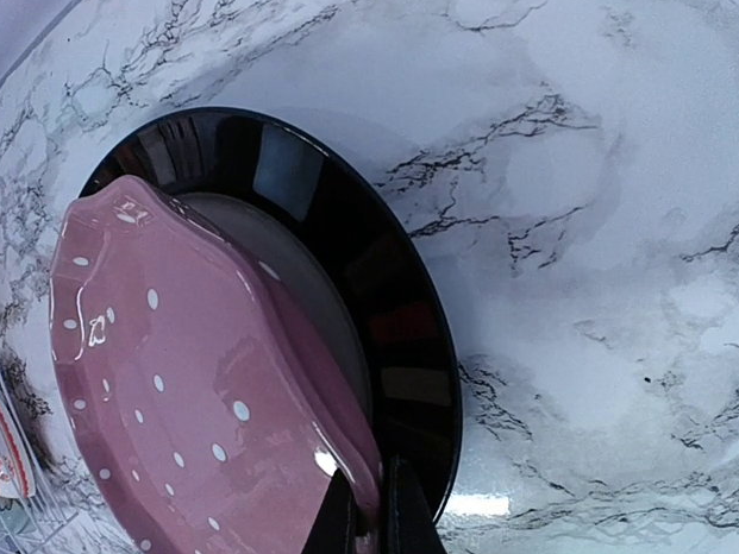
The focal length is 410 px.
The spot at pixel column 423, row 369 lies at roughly 12.0 centimeters from the camera.
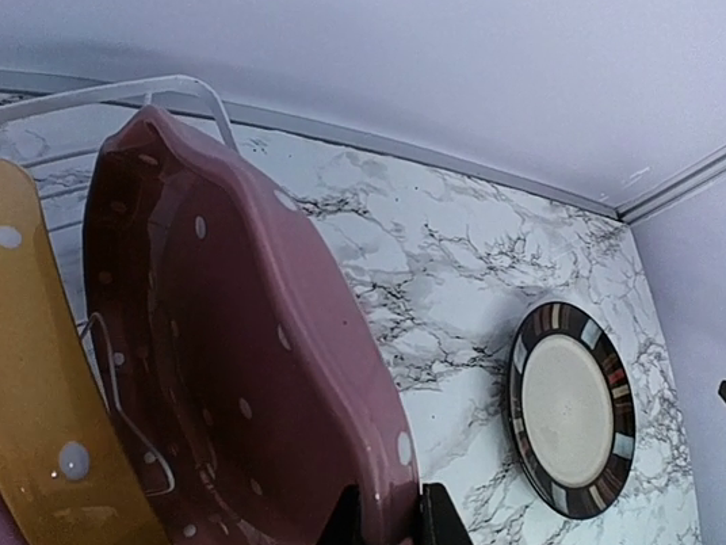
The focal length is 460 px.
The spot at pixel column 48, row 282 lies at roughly 8.1 centimeters from the camera.
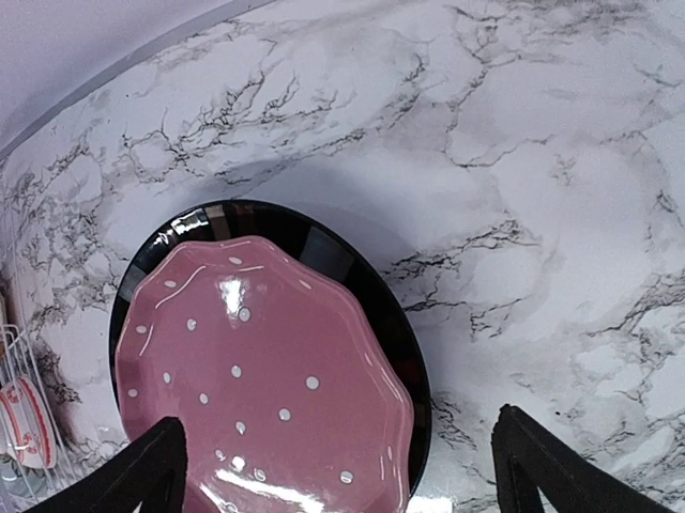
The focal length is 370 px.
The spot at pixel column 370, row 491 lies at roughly 15.1 centimeters from the camera.
